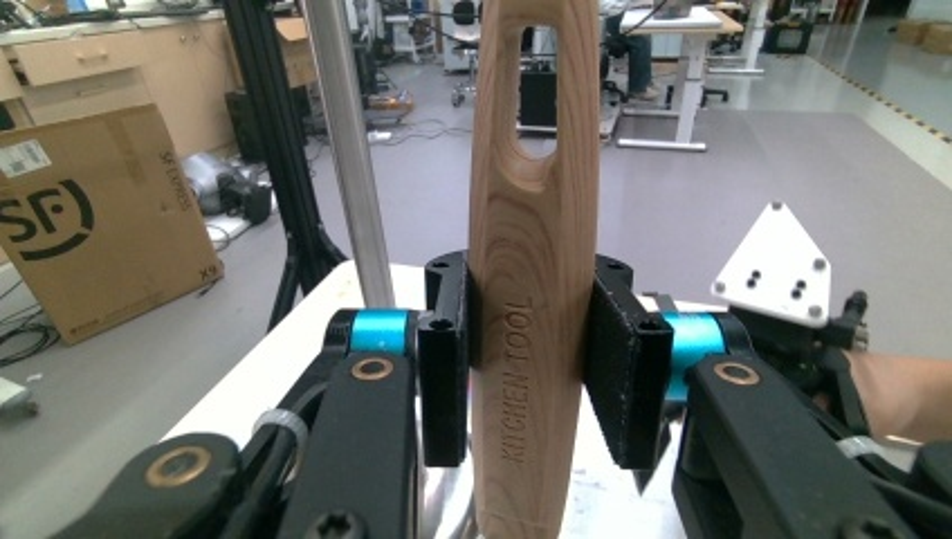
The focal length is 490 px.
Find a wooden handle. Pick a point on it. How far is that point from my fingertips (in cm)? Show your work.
Where the fingertips would meet: at (520, 296), depth ≈ 11.2 cm
Wooden handle: at (533, 203), depth ≈ 8.5 cm
Ahead = object depth - fingertip depth = 8.5 - 11.2 = -2.7 cm
Right of the fingertips ≈ 0.0 cm
Down from the fingertips ≈ -1.8 cm
Distance = √(ahead² + right² + down²) = √((-2.7)² + 0.0² + (-1.8)²) = 3.2 cm
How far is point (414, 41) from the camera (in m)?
4.81
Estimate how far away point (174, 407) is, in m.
1.29
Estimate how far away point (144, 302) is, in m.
1.66
